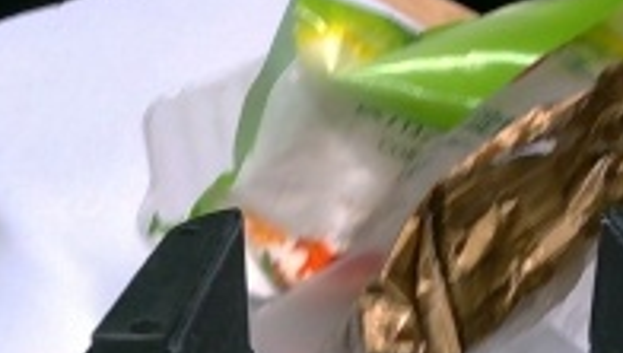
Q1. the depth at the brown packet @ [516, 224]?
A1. It's about 0.132 meters away.

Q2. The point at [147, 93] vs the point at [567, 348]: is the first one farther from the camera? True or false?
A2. true

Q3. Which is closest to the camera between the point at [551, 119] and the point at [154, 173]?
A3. That would be the point at [551, 119].

